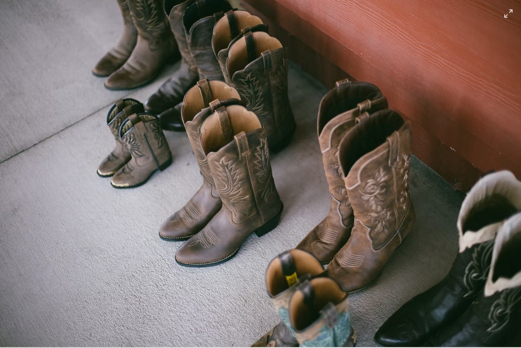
Input: Please estimate the real-world length of the cowboy boot near column 329, row 141, taking its longest visible dimension. [mm] A rough figure will do.
Output: 322mm
Input: Kindly provide the distance between the boot sole near column 257, row 232 and the boot pull strap near column 225, row 124. [mm] A rough figure will do.
Output: 249mm
Input: closest to cam between the boot sole near column 257, row 232 and the cowboy boot near column 329, row 141?
Output: the cowboy boot
